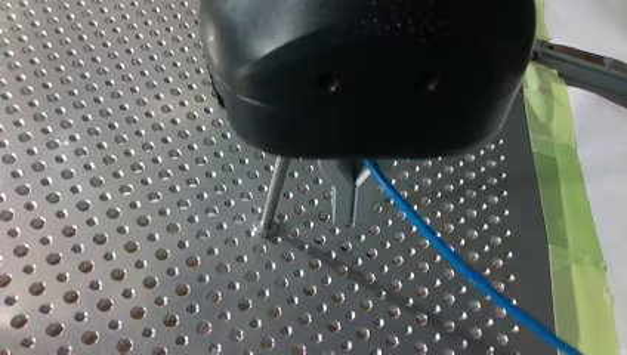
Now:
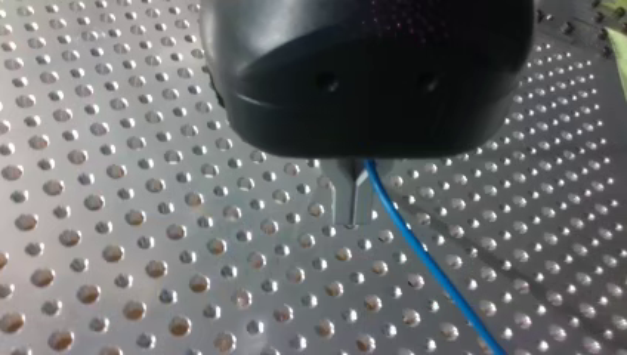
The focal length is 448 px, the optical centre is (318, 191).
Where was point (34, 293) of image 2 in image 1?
out of view
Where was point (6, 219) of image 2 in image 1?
[5, 321]
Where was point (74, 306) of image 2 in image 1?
out of view
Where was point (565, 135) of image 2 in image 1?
[469, 174]
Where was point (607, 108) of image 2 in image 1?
[509, 142]
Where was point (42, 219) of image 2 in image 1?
[32, 317]
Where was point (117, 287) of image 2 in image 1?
out of view
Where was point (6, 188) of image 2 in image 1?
[1, 294]
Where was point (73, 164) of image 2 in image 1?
[51, 266]
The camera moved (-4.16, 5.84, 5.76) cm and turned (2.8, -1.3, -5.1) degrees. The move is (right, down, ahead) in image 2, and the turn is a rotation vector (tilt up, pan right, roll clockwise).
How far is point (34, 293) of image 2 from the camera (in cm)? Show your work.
In image 1: out of view, so can't triangulate
Depth by eye ≈ 18.6 cm
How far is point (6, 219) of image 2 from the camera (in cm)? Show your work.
In image 1: (5, 321)
Lens distortion: small
With the camera's turn undone = (5, 321) rotated by (-2.8, 1.3, 5.1) degrees = (5, 315)
Parallax in y = 315 - 219 = 96 px
Pixels from centre = 315 - 191 = 124 px
Depth = (focal length * move down - pixels from centre * move ahead) / parallax = (448 * 5.84 - 124 * 5.76) / 96 = (2616.32 - 714.24) / 96 = 1902.08 / 96 = 19.8 cm
